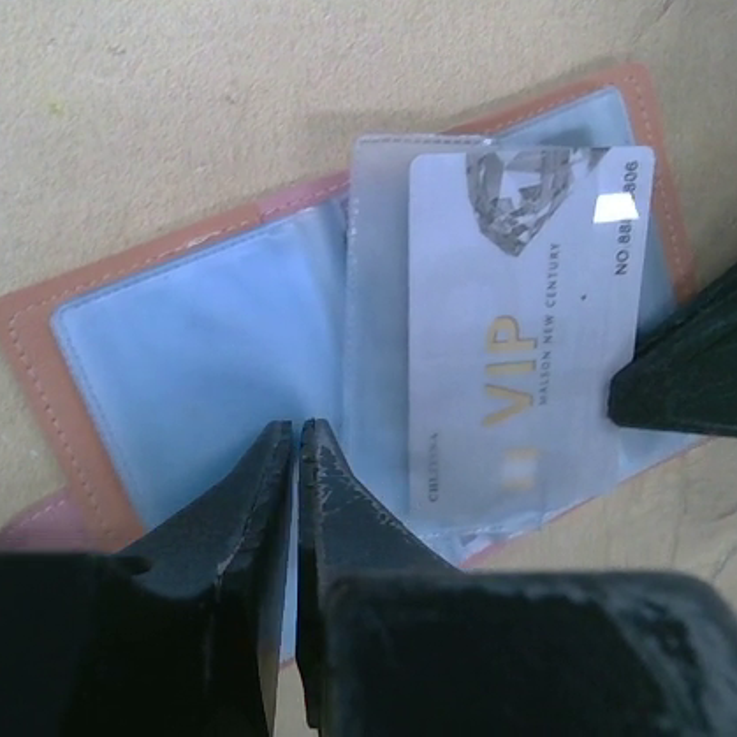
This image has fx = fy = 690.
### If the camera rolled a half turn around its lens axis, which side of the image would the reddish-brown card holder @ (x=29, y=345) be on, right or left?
Right

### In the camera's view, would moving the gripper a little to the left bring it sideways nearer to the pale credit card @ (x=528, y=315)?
No

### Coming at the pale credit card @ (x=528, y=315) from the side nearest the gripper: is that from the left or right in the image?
Left

